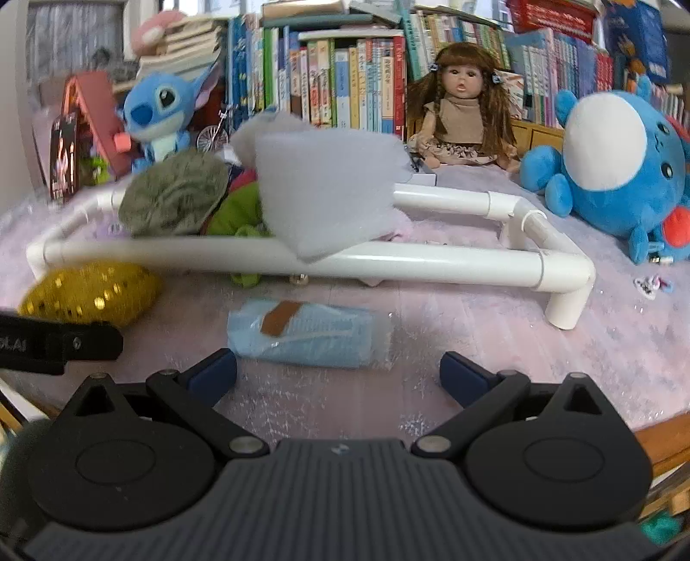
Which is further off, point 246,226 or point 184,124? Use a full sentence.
Of point 246,226 and point 184,124, the one sitting further away is point 184,124.
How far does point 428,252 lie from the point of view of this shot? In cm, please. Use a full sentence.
Point 428,252 is at a depth of 16.4 centimeters.
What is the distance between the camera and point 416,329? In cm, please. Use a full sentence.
The distance between the camera and point 416,329 comes out to 17.9 centimeters.
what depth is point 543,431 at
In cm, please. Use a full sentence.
The range from the camera to point 543,431 is 5.3 centimeters.
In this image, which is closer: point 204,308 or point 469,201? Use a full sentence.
Looking at point 204,308 and point 469,201, what sits nearer the lens is point 204,308.
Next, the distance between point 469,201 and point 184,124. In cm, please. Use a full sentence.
Taking depth into account, point 469,201 and point 184,124 are 49.8 centimeters apart.
